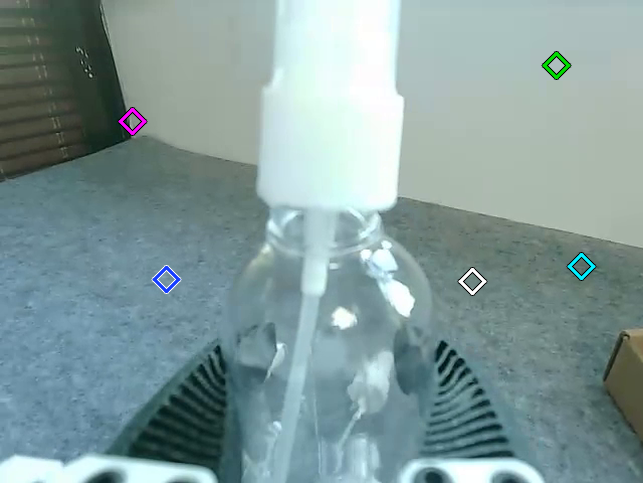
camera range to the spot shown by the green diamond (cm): 37.9
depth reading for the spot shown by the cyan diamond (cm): 38.2
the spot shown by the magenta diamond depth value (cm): 70.4
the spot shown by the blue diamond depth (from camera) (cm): 38.1
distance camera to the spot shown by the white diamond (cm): 36.9
